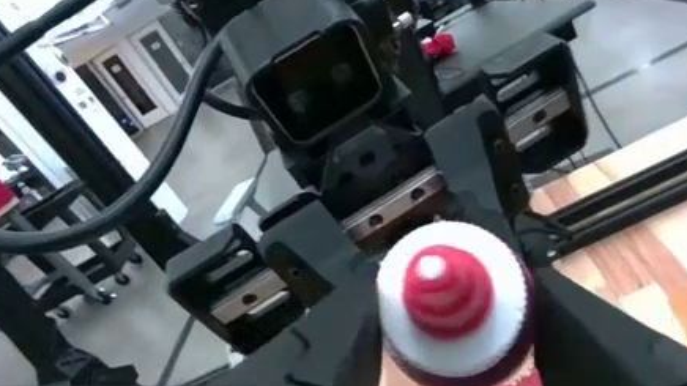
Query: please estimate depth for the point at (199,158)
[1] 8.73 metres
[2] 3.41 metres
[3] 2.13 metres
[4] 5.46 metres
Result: [4]
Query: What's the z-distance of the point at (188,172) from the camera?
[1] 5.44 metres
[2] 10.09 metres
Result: [1]
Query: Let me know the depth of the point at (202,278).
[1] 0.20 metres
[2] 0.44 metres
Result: [1]
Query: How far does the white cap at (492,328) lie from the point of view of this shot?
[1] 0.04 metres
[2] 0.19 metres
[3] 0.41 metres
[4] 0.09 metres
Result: [4]
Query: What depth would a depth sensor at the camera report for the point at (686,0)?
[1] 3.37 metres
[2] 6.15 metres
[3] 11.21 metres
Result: [1]
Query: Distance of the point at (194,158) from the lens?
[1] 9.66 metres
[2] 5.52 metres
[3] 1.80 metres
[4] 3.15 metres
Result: [2]
